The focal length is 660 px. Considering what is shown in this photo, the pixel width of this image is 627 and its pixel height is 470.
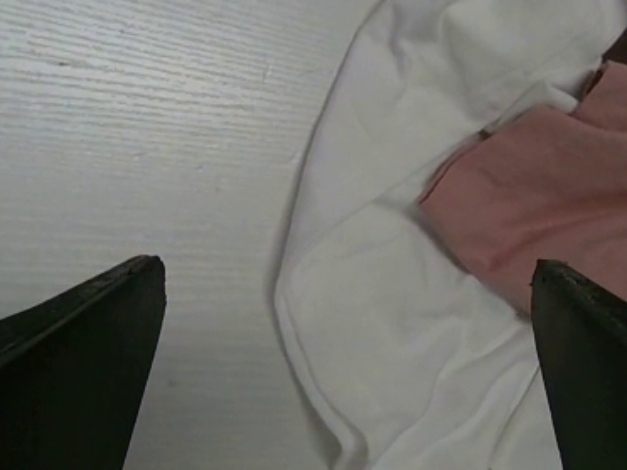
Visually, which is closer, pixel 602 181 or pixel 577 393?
pixel 577 393

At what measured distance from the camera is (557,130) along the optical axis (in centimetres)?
30.6

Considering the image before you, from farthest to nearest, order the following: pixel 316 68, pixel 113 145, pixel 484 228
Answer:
1. pixel 484 228
2. pixel 316 68
3. pixel 113 145

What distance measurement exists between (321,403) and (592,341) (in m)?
0.205

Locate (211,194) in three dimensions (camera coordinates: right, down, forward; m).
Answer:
(-0.042, -0.017, 0.279)

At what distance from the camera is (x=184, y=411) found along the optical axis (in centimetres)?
27.9

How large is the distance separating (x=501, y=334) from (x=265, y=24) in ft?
0.624

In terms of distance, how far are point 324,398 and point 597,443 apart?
203mm

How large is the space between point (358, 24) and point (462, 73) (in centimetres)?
5.5

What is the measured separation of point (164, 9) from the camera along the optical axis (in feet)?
0.876

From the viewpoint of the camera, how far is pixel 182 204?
0.900 feet

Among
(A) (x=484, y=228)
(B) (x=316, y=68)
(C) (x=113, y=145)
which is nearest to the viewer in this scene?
(C) (x=113, y=145)

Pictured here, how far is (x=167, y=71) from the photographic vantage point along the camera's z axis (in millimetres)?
269

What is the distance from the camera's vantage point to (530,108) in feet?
1.021

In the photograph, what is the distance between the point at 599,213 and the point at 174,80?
0.219 metres

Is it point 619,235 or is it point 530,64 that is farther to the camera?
point 619,235

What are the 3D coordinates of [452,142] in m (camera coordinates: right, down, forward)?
(0.068, -0.045, 0.315)

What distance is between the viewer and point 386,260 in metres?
0.308

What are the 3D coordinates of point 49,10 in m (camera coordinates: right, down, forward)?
(-0.099, -0.084, 0.252)

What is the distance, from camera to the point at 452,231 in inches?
12.42

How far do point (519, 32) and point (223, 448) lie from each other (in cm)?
23.0

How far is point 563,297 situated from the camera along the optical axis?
122 mm

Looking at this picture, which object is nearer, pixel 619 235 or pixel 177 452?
pixel 177 452
